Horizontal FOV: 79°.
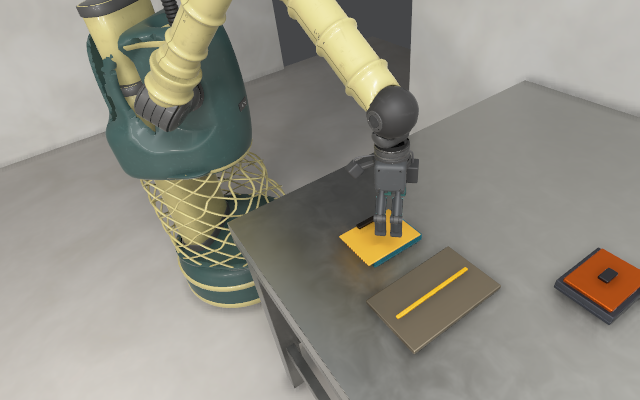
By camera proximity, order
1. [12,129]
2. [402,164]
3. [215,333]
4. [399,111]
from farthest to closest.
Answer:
[12,129] > [215,333] > [402,164] > [399,111]

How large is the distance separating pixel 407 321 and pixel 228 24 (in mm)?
3192

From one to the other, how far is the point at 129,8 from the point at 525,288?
1.283m

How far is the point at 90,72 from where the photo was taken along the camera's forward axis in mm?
2897

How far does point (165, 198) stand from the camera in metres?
1.519

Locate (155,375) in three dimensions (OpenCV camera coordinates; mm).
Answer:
(-636, 679, 1515)

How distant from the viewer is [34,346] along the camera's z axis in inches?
66.07

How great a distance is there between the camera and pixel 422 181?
39.36 inches

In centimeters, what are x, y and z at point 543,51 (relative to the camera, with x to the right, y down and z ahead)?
(71.8, -47.7, 125.8)

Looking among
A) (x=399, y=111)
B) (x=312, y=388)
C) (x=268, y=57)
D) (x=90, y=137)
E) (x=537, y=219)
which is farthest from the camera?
(x=268, y=57)

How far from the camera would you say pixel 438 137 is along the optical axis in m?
1.144

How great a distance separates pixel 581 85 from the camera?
3.947 feet

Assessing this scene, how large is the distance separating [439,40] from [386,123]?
1.172 meters

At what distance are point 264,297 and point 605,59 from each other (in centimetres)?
117.4

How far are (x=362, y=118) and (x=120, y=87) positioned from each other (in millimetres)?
1889

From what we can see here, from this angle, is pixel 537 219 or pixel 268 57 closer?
pixel 537 219

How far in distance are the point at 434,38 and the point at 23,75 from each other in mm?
2739

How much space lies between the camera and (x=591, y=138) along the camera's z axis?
1057 mm

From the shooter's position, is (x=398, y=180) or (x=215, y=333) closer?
(x=398, y=180)

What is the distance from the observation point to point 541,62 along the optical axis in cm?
127.9

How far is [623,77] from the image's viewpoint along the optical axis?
43.24 inches

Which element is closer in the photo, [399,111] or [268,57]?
[399,111]

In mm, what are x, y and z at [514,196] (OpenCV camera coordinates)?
(457, -8, 919)
